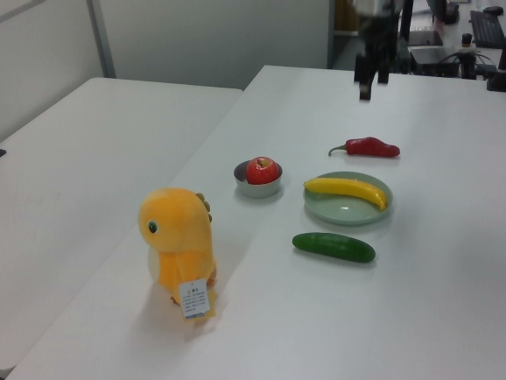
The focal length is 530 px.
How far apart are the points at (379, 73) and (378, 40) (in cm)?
12.8
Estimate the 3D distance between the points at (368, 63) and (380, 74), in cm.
13.3
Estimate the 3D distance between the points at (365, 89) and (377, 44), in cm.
8.8
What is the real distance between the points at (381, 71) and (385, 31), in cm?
13.5
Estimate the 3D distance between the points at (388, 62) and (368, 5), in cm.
15.4
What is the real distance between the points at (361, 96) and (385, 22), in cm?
14.7
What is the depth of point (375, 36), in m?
1.000
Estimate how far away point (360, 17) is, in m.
1.011
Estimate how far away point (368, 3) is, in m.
0.966
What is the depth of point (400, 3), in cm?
96.9
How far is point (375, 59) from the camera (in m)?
1.033
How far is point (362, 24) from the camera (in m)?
1.006
